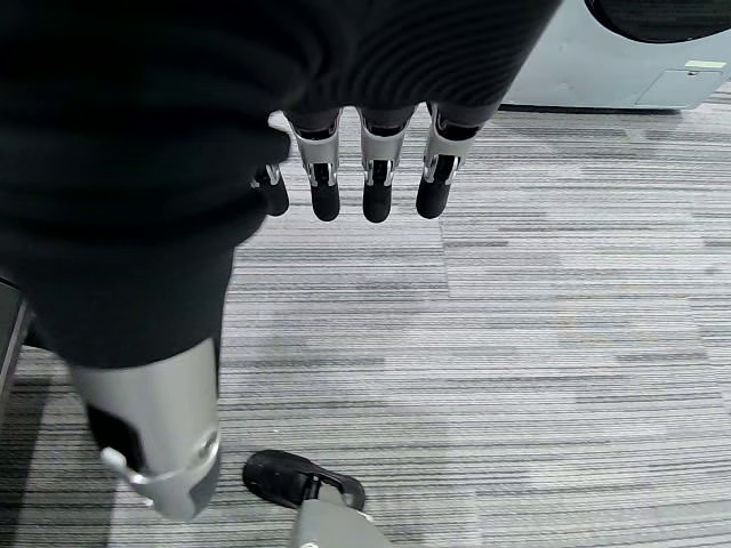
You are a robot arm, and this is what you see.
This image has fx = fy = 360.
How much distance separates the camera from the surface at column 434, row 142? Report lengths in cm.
14 centimeters

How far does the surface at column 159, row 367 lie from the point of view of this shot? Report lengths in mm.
66 millimeters

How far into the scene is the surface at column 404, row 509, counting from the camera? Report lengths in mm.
536 millimeters

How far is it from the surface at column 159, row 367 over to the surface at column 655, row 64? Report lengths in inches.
40 inches

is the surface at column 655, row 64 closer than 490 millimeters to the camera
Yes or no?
no

